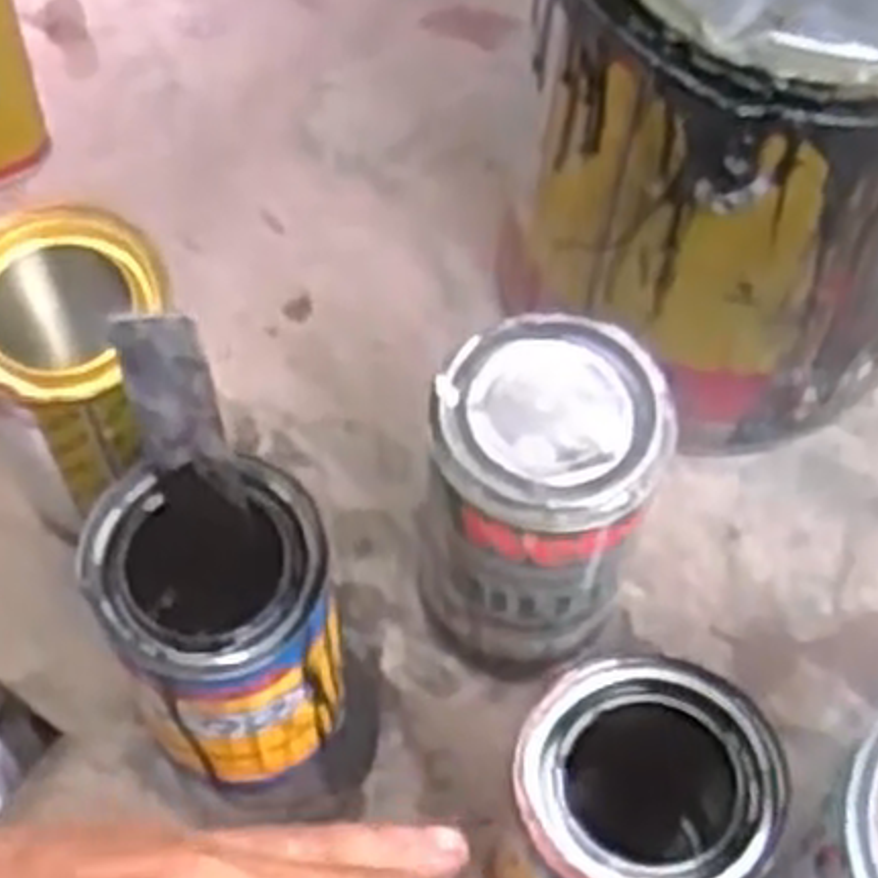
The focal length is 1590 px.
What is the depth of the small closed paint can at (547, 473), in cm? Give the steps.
Edges: (534, 314), (534, 676)
Real size ≈ 12.2 cm
Size in pixels = 676 - 314 = 362 px
Distance = focal length · real size / size in pixels = 1590 · 12.2 / 362 = 53.6 cm
